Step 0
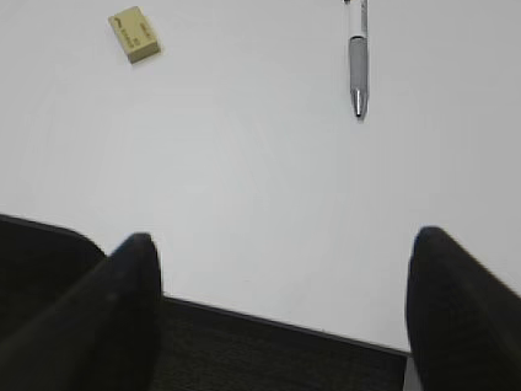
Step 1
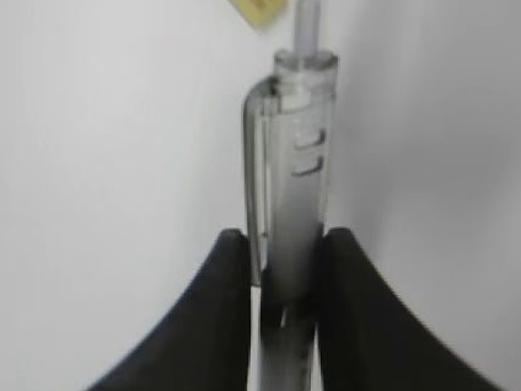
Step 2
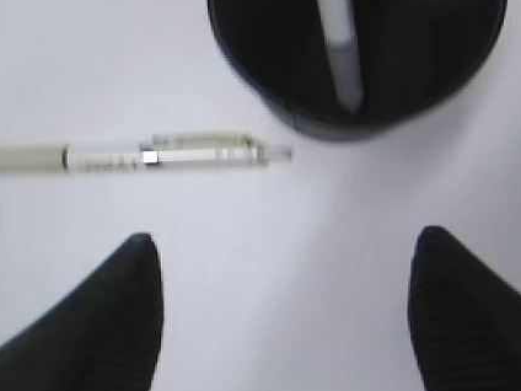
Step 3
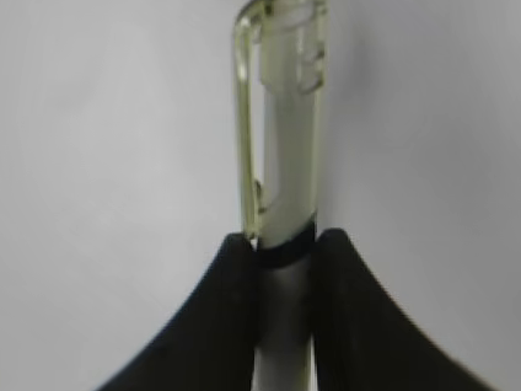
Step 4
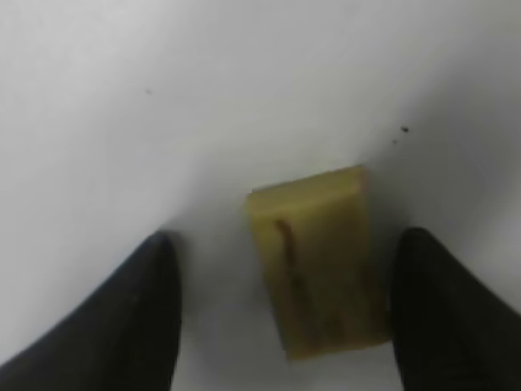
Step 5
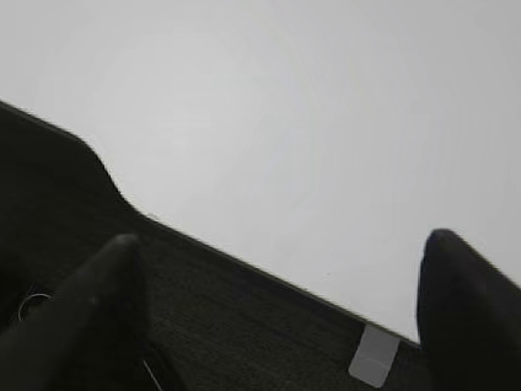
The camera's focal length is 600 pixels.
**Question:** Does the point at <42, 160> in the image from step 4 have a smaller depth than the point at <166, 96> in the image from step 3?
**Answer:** yes

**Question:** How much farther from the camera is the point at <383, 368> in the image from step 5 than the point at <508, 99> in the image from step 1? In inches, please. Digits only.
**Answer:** 31.9

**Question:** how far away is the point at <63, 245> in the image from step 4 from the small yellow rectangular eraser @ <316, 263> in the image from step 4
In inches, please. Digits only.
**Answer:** 1.8

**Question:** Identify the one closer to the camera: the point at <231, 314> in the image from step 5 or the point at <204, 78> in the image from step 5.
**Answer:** point at <204, 78> in the image from step 5

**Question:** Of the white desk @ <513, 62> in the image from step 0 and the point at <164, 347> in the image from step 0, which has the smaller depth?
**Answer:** white desk @ <513, 62> in the image from step 0

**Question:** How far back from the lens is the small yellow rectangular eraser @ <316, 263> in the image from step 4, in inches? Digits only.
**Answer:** 4.3

